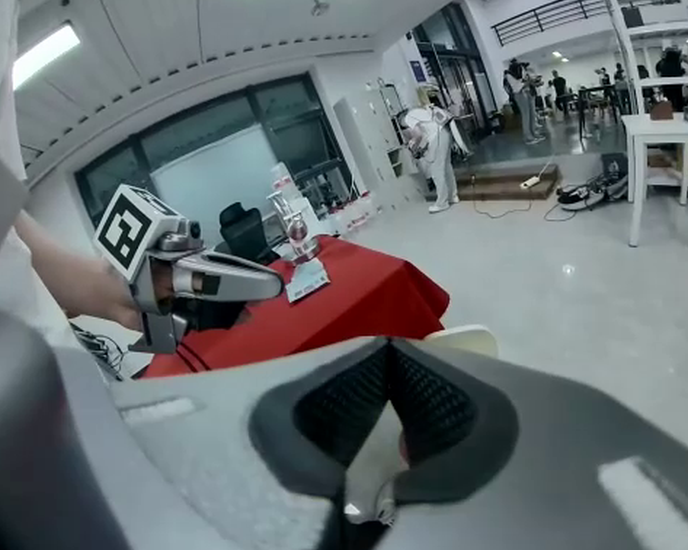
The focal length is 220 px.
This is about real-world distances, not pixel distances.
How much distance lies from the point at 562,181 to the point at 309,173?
3.380 metres

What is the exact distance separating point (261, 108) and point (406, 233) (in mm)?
2649

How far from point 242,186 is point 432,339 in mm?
3090

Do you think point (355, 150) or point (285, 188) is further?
point (355, 150)

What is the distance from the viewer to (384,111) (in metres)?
2.454

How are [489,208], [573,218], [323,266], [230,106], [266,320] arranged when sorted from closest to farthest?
[266,320], [323,266], [573,218], [489,208], [230,106]

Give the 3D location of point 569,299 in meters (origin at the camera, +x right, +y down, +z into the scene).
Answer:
(1.179, 0.194, 0.827)

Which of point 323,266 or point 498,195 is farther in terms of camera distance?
point 498,195

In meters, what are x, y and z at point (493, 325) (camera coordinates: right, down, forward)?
(0.786, 0.303, 1.029)

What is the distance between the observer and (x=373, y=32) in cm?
216.2

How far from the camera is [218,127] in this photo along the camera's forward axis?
7.988 ft

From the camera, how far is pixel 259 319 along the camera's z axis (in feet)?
1.878

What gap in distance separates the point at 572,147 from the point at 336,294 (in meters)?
3.292

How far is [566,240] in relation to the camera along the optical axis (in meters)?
1.085

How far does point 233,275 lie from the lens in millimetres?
212

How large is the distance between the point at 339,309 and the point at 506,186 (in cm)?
260.6

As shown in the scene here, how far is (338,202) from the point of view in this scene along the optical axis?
10.651 feet

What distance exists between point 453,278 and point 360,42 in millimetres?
3707

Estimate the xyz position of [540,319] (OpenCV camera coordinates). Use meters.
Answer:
(0.981, 0.279, 0.875)

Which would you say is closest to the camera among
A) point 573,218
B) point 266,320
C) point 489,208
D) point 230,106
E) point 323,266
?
point 266,320

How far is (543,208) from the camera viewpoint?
1479 millimetres

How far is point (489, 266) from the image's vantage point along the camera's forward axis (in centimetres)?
136.7

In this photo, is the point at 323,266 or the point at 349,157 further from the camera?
the point at 349,157
